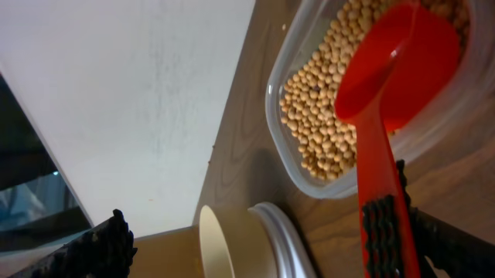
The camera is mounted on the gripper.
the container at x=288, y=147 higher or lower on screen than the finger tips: Higher.
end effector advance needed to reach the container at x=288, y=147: 5 inches.
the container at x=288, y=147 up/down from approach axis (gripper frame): Down by 1 inch.
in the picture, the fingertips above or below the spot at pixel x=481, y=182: Below.
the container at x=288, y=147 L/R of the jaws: Right.
